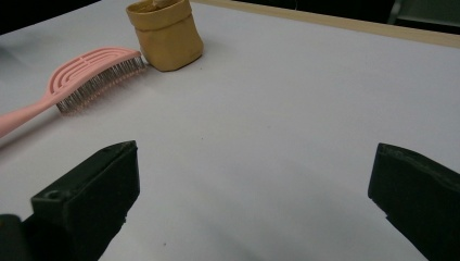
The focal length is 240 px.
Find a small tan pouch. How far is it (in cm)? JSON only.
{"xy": [168, 36], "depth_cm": 28.7}
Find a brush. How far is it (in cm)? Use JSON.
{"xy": [80, 79], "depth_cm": 26.8}
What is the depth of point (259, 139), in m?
0.22
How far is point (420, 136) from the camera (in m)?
0.20
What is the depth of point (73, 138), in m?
0.25
